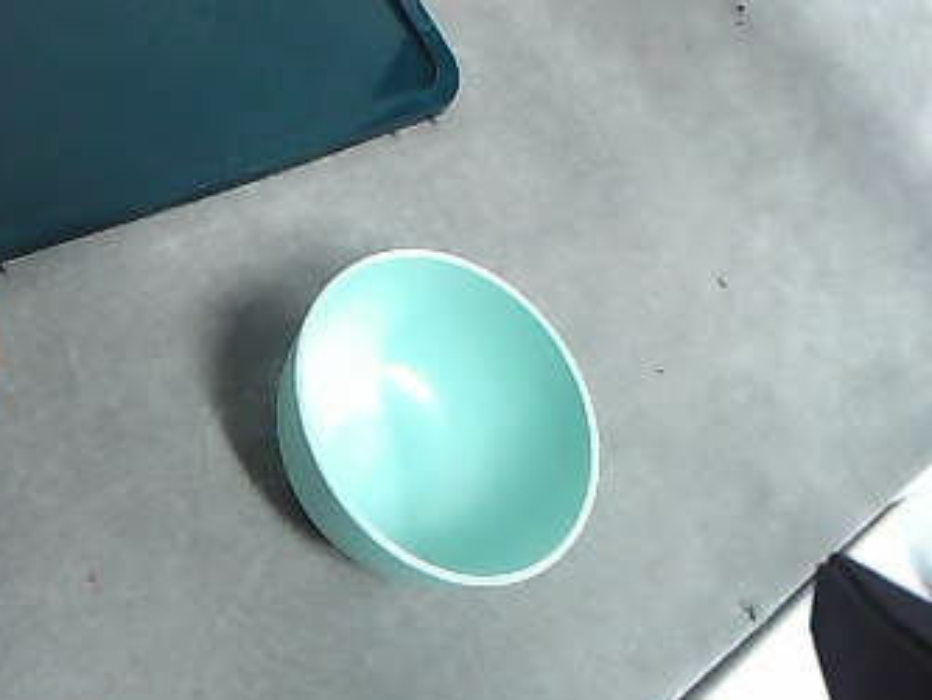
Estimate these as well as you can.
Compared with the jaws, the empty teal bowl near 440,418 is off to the right.
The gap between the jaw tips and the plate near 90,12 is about 40.8cm.
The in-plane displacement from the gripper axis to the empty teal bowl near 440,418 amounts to 3.4cm right and 14.3cm down.
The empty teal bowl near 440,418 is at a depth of 48.4cm.
